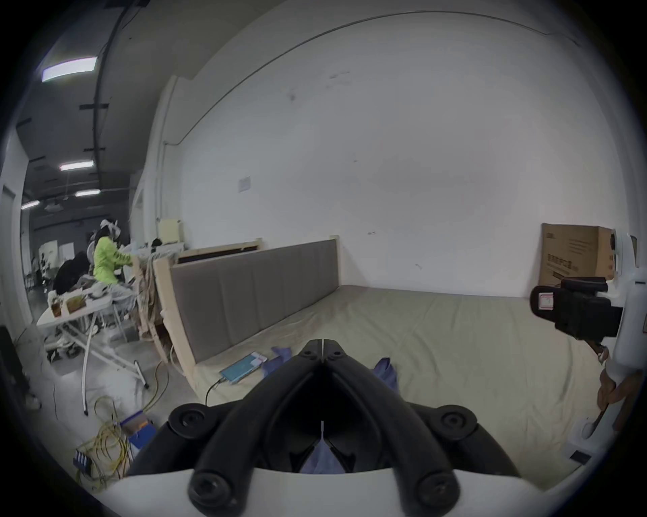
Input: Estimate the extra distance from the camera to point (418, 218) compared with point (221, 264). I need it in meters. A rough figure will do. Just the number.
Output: 0.5
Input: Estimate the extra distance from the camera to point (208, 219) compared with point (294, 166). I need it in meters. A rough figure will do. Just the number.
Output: 0.9
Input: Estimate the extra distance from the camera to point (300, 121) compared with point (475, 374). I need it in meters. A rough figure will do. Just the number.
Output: 1.1
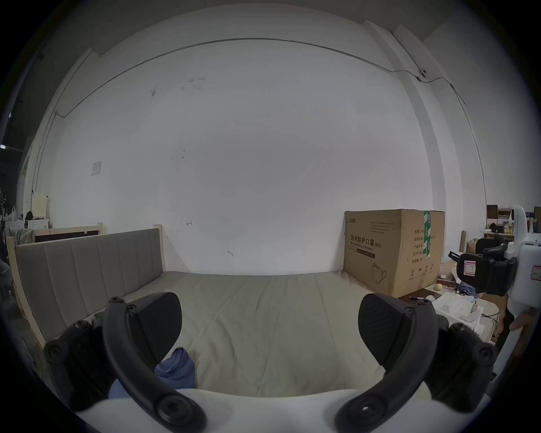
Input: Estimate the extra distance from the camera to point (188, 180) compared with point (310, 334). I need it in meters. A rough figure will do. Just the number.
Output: 0.7
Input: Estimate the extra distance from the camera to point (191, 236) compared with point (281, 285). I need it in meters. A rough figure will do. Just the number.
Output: 0.2
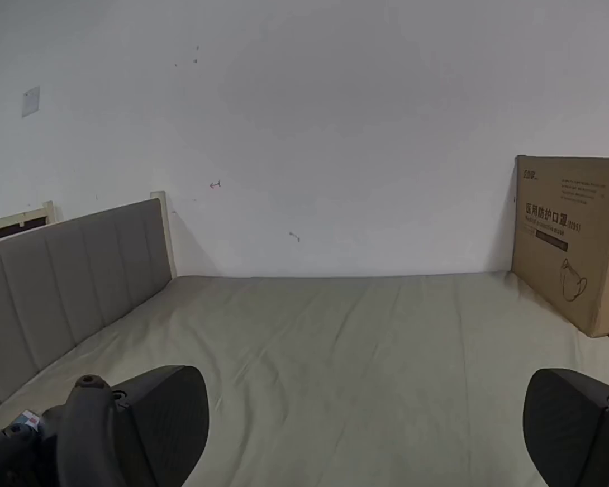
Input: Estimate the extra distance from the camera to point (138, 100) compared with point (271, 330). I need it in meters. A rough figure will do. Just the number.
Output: 0.4
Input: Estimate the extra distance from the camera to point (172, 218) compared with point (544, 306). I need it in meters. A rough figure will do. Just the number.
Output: 0.6
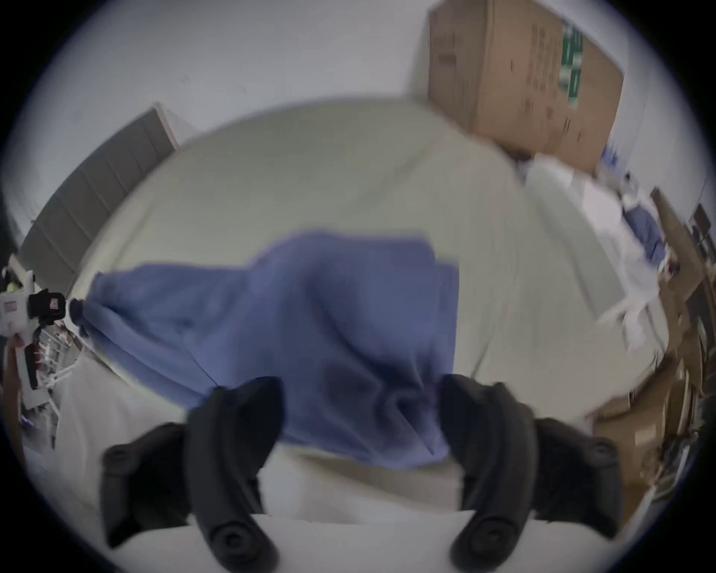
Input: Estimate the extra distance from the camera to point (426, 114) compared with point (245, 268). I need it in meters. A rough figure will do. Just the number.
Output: 0.3
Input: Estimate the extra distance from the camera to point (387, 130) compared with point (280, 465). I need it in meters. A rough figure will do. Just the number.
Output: 0.3
